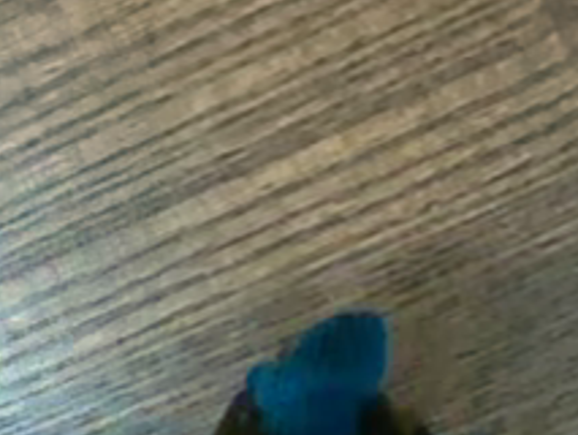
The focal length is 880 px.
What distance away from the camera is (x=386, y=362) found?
10.4 cm

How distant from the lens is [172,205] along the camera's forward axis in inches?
4.19

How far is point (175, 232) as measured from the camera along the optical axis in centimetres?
10.7

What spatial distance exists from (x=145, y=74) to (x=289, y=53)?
1.8cm

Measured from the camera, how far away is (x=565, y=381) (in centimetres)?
10.3

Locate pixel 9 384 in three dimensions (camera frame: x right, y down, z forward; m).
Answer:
(-0.033, 0.020, 0.111)

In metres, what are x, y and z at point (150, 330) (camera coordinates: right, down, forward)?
(-0.016, 0.013, 0.108)

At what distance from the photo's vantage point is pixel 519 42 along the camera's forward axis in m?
0.100

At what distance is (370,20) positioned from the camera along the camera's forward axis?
0.102 meters

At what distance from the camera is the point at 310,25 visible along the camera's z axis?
10.3cm

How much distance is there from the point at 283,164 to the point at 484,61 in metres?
0.027

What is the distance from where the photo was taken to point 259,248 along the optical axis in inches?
4.16

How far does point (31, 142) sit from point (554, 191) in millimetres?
63

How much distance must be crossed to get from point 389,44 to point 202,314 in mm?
39

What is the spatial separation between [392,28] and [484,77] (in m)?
0.012

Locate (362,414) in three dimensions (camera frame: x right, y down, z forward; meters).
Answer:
(0.007, 0.019, 0.088)

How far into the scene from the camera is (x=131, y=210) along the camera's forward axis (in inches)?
4.21
